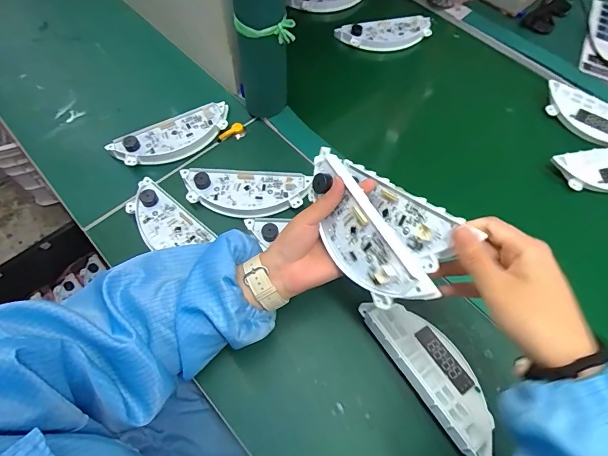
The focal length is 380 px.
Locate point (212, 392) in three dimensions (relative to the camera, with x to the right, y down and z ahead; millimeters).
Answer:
(-98, 177, 405)

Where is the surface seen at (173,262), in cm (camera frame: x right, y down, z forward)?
(-14.8, 3.9, 42.8)

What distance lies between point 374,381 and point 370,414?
3.3 cm

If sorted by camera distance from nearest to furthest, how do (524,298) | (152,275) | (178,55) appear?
1. (524,298)
2. (152,275)
3. (178,55)

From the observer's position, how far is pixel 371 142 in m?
1.093

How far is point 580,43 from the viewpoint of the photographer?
711mm

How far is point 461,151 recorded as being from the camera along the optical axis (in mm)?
826

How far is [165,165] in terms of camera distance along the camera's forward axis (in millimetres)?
548

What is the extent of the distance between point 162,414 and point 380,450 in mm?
332

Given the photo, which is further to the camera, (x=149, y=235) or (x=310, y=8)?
(x=310, y=8)

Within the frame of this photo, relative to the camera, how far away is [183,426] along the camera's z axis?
1.808 feet

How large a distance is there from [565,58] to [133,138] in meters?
0.759

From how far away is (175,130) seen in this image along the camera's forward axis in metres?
0.563

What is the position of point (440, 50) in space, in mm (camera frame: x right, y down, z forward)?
(282, -368, 781)

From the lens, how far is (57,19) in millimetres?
1023

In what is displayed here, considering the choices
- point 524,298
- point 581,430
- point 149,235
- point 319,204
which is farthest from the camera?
point 149,235

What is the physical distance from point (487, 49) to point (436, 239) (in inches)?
22.78

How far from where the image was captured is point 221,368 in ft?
1.355

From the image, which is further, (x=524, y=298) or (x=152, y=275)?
(x=152, y=275)

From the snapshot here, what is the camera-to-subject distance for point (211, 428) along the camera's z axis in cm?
55.4

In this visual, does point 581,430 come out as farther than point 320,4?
No

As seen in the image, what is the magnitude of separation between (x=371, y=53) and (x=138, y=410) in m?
0.677
